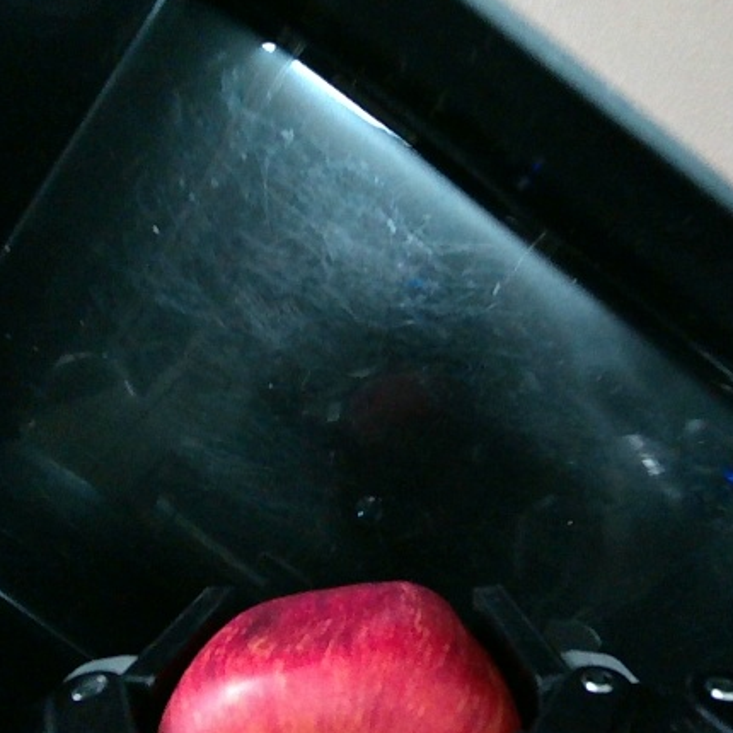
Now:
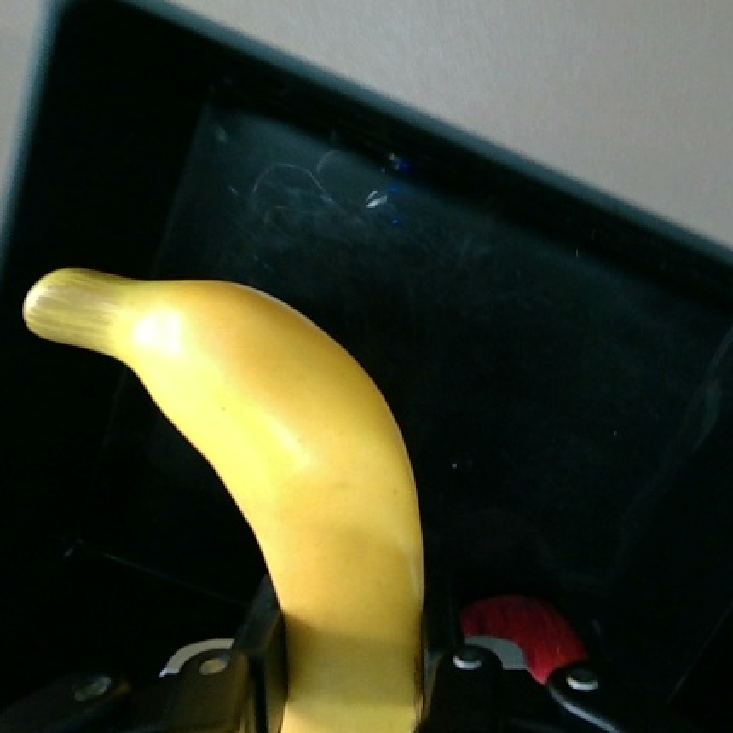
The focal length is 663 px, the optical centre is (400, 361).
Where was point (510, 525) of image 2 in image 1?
hidden
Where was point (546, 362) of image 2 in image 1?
[484, 456]
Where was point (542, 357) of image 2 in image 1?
[482, 448]
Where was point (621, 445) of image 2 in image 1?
[541, 591]
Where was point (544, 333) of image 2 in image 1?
[494, 420]
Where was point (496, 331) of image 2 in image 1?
[437, 397]
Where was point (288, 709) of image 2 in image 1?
moved
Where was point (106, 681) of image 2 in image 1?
on the gripper
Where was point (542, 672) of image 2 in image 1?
on the gripper
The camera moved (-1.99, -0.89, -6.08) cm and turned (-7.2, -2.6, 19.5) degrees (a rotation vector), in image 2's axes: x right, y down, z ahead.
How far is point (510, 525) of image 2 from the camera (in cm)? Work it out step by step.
Match in image 1: hidden, so can't triangulate
Depth by eye ≈ 31.1 cm
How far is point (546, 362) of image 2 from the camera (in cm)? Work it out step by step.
Match in image 1: (484, 456)
Lens distortion: small
With the camera's turn undone = (484, 456) rotated by (7.2, 2.6, -19.5) degrees = (526, 336)
Parallax in y = 336 − 362 = -26 px
Pixels from centre = 336 − 361 = -25 px
Depth = (focal length × move down − pixels from centre × move ahead) ÷ parallax = (663 × (-0.89) − (-25) × (-6.08)) ÷ (-26) = (-590.07 − 152) ÷ (-26) = -742.07 ÷ (-26) = 28.5 cm
